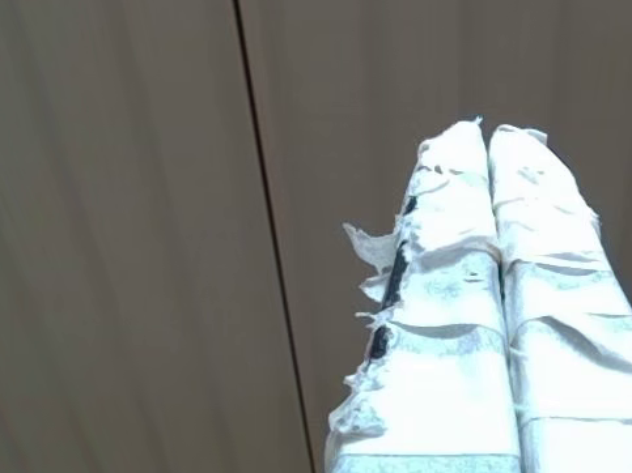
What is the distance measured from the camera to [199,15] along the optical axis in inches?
15.07

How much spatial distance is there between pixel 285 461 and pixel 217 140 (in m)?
0.26

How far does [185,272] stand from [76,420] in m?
0.14

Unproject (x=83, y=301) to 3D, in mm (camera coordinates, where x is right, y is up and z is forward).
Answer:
(-125, -35, 491)

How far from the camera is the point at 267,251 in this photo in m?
0.47

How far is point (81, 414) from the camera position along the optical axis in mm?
552

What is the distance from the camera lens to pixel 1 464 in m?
0.58

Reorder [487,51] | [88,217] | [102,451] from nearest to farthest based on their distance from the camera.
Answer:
[487,51]
[88,217]
[102,451]

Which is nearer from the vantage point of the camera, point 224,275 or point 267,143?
point 267,143

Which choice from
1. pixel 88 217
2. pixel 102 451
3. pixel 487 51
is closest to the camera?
pixel 487 51

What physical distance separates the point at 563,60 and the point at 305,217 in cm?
15.4

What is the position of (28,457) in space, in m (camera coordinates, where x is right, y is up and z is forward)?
(-0.181, -0.142, 0.579)

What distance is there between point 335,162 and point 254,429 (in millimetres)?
211

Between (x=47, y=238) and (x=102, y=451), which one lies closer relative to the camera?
(x=47, y=238)

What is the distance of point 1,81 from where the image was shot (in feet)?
1.33

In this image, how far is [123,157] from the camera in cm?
43.1

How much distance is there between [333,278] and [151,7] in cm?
18.0

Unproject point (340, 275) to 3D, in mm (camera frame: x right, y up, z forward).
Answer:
(16, -22, 484)

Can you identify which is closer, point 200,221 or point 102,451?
point 200,221

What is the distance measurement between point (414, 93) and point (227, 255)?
13.7cm

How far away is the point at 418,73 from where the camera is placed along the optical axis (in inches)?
15.82

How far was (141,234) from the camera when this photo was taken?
46.2 centimetres

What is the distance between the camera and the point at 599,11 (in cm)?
38.1
